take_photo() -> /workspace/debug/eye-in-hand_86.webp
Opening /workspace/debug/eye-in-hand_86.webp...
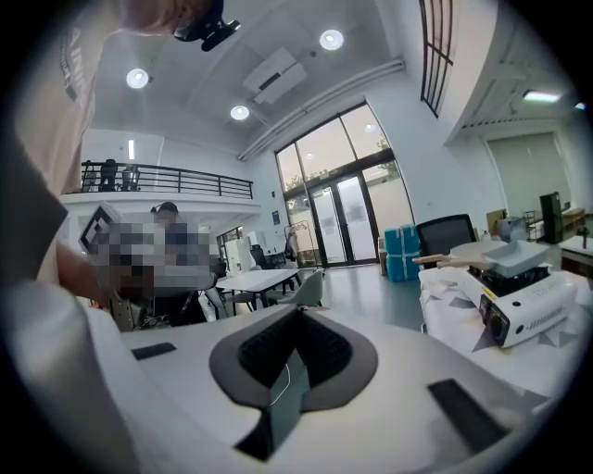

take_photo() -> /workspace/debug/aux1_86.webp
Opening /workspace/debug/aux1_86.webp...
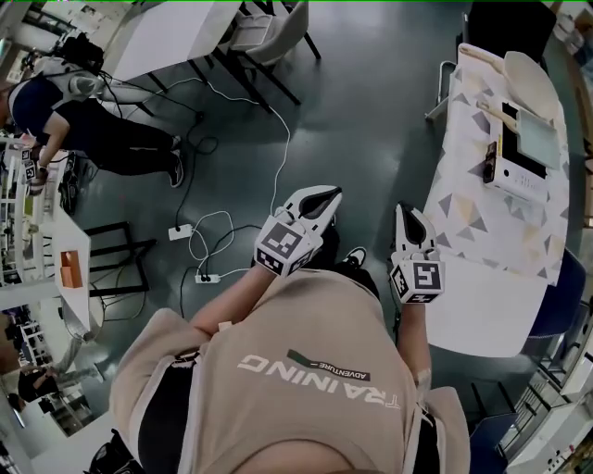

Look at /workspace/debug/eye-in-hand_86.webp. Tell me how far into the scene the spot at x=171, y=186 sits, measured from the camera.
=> It's roughly 2.89 meters from the lens.
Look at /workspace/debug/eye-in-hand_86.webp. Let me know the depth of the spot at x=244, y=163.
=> 5.11 meters or so.
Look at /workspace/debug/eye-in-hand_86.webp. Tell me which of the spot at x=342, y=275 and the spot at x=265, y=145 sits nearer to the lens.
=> The spot at x=342, y=275 is nearer the lens.
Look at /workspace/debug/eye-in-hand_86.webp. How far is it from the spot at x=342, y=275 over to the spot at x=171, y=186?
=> It's about 5.07 meters.
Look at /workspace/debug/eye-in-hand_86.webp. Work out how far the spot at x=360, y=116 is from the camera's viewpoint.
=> It's roughly 3.12 meters from the lens.
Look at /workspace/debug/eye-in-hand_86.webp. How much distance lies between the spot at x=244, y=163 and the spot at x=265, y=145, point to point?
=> My estimate is 1.23 meters.
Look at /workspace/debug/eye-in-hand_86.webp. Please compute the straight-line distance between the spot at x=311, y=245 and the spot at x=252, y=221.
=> Best guess: 2.63 meters.
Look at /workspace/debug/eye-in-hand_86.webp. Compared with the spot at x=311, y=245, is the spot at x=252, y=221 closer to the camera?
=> no
